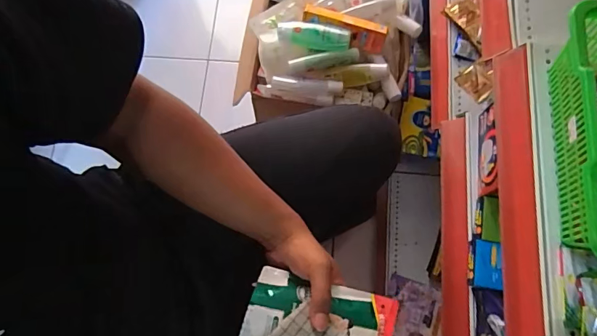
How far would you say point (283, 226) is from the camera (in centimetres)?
50.4

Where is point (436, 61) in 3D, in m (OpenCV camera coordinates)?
(0.285, -0.220, 0.858)

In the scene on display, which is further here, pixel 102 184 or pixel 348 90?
pixel 348 90

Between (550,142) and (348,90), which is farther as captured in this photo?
(348,90)

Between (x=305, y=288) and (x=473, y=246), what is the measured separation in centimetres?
24.2

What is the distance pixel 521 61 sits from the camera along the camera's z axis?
467 millimetres

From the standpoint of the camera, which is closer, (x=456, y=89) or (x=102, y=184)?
(x=102, y=184)

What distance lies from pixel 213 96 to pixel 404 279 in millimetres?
775

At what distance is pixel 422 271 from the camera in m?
0.92

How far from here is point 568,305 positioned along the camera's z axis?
375 mm

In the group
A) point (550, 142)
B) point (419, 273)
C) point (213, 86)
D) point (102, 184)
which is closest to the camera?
point (550, 142)

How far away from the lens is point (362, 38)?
78.4 centimetres

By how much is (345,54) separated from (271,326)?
0.51 meters

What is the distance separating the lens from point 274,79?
0.78m

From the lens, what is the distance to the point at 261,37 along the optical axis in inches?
31.32

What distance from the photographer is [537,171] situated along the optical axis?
0.44m

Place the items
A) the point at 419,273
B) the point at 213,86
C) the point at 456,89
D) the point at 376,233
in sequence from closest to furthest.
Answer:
the point at 456,89 < the point at 419,273 < the point at 376,233 < the point at 213,86

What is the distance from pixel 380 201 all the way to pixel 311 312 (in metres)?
0.62

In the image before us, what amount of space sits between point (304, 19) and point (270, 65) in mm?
107

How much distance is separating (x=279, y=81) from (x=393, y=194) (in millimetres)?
424

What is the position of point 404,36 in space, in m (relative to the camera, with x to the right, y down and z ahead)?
(0.219, -0.271, 0.855)

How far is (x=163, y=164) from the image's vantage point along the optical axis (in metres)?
0.46

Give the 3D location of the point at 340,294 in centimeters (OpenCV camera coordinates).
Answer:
(5.0, 14.9, 49.2)
